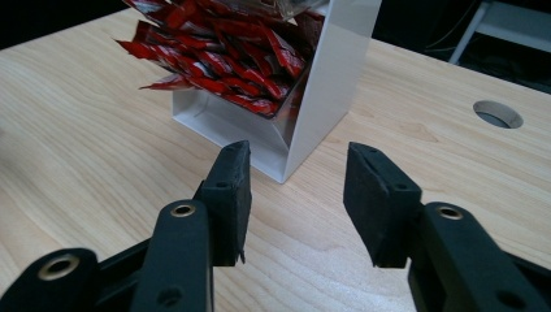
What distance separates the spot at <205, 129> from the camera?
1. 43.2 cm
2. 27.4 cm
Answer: 2. 27.4 cm
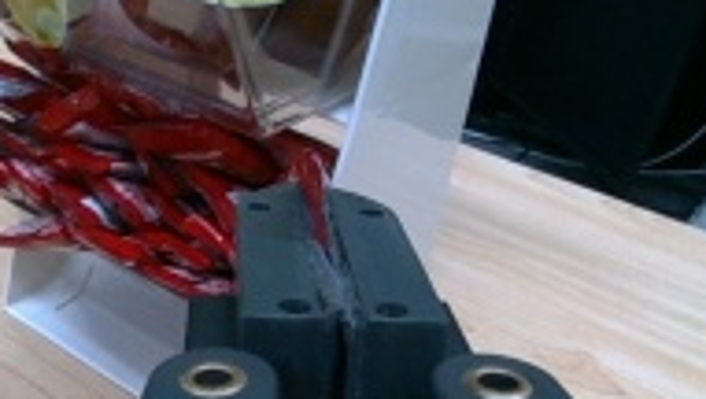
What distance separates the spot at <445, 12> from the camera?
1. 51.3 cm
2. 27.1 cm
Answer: 2. 27.1 cm
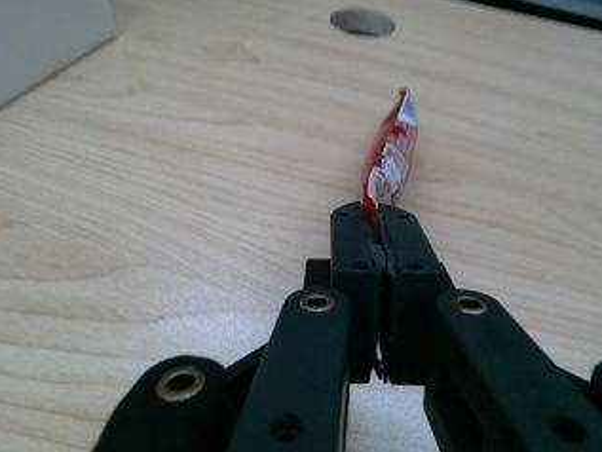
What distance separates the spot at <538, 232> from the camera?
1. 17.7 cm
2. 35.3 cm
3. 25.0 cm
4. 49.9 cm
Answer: 1. 17.7 cm
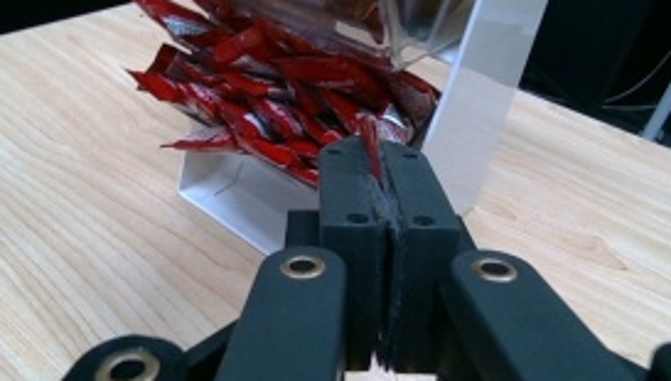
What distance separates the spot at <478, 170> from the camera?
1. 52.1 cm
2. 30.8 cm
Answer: 2. 30.8 cm
